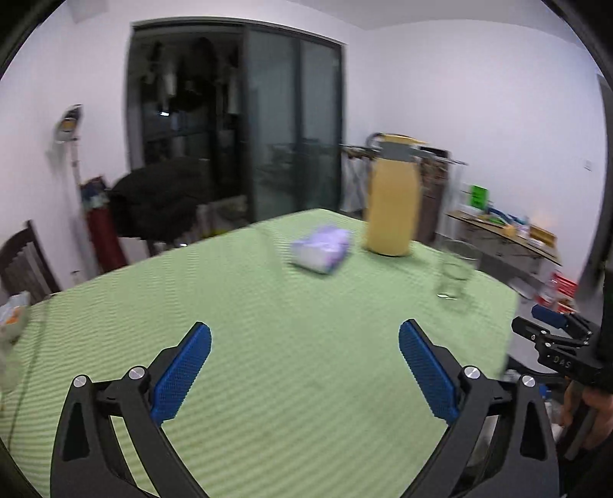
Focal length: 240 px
how far behind the spot at pixel [186, 330], depth-wise, is the spot at pixel [387, 72]? Answer in feet. Leave out the unit.
5.6

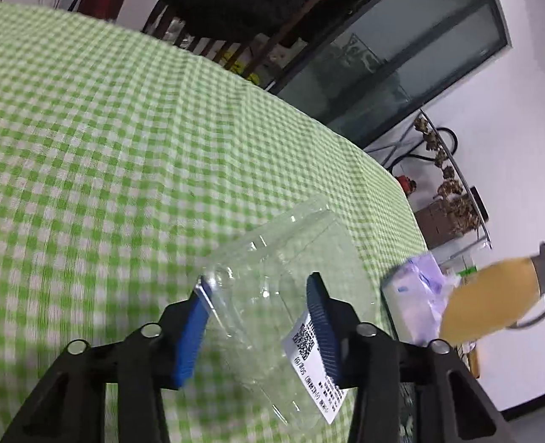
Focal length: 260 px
how far behind the spot at pixel [207, 202], depth-wise, is the spot at pixel [326, 78]? Answer in feet. Leave out the unit.
5.3

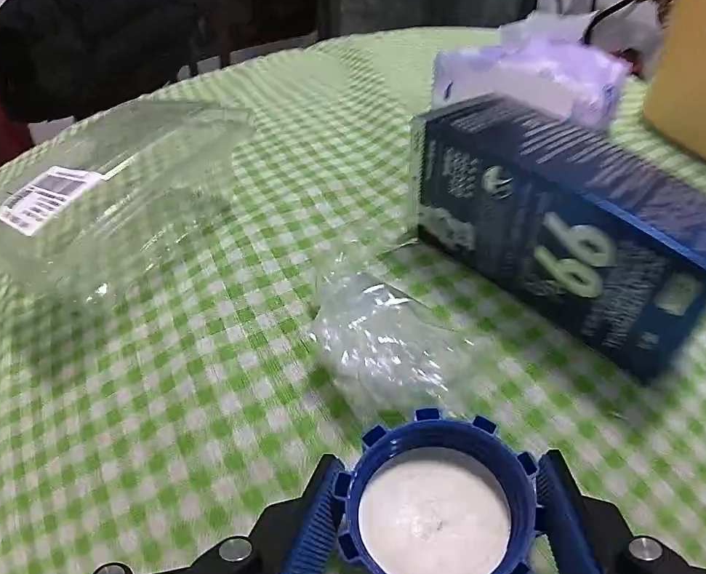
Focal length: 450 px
how far behind the spot at pixel [407, 442], depth-wise, is the spot at pixel [150, 337]? Answer in feet. Leave out the unit.
0.2

